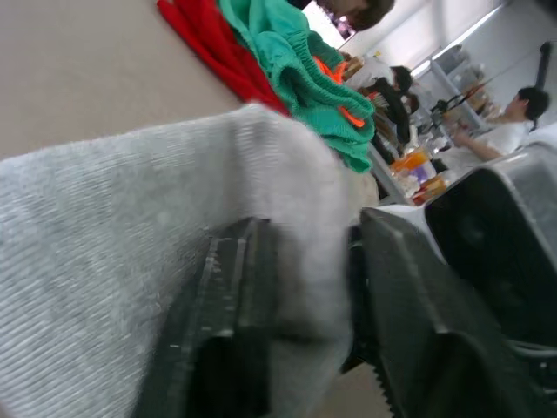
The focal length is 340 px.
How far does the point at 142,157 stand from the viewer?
77 mm

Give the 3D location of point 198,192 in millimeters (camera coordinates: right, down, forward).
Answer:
(-21, -4, 90)

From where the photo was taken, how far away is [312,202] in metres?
0.103

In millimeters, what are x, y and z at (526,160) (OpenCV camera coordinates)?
(56, -11, 76)

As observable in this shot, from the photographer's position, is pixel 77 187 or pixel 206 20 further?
pixel 206 20

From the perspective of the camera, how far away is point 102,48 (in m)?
0.164

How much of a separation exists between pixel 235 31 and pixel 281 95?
7.1 centimetres

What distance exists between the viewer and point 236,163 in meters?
0.100

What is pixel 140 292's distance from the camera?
2.75 inches

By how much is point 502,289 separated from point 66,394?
0.096 meters

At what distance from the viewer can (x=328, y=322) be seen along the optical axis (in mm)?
99

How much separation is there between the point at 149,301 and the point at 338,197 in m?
0.061

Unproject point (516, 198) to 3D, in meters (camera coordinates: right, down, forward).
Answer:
(0.052, -0.002, 0.074)

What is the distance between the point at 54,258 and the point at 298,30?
353 millimetres

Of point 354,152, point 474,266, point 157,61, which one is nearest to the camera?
point 474,266

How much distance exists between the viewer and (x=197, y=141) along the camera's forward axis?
9.1 cm

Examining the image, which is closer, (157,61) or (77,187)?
(77,187)

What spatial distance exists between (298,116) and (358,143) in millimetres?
80

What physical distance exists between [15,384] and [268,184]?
0.240ft

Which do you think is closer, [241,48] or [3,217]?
[3,217]

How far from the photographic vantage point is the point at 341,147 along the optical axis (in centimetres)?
37.3

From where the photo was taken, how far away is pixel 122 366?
0.214ft

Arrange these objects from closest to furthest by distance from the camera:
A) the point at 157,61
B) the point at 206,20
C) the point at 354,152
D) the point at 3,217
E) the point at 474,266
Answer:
the point at 3,217
the point at 474,266
the point at 157,61
the point at 206,20
the point at 354,152
